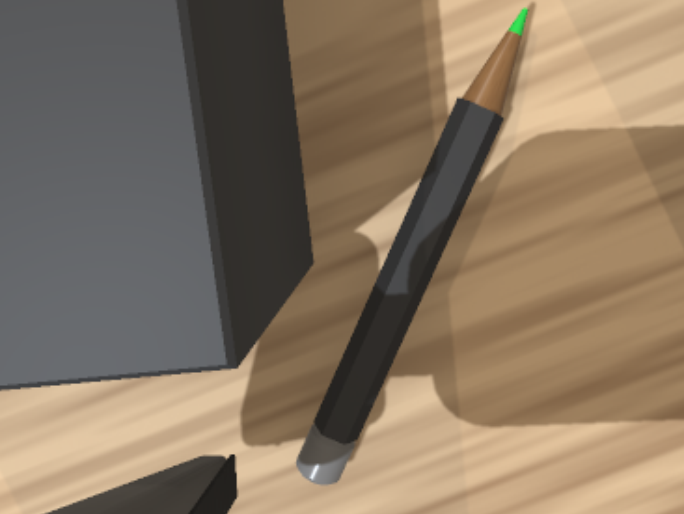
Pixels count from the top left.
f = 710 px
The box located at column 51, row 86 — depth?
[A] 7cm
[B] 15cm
[A] 7cm
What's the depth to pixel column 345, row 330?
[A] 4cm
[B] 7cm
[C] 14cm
[C] 14cm
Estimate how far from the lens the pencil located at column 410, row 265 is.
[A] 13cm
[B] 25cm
[A] 13cm
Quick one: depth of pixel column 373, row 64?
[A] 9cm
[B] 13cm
[B] 13cm
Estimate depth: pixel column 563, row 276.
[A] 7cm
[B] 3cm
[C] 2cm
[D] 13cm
[D] 13cm
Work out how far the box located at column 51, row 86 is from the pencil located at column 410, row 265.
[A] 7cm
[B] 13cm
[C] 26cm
[A] 7cm
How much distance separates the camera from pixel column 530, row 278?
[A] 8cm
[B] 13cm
[B] 13cm
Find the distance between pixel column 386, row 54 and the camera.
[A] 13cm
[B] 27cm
[A] 13cm
